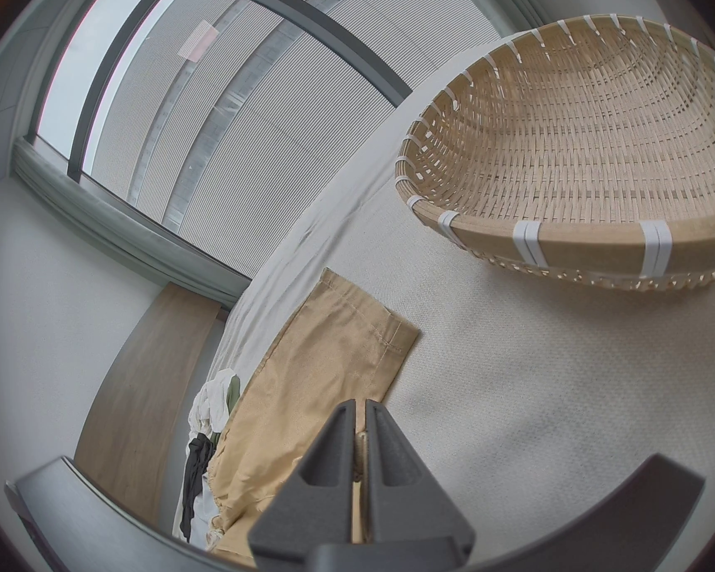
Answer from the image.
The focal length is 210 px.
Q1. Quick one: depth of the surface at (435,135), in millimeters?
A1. 167mm

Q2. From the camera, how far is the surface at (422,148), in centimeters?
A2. 16.1cm

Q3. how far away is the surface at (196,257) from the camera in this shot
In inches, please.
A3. 42.9in

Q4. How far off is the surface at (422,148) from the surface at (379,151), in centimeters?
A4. 43.5cm

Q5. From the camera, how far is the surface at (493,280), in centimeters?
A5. 12.6cm

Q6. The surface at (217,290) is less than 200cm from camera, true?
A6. yes

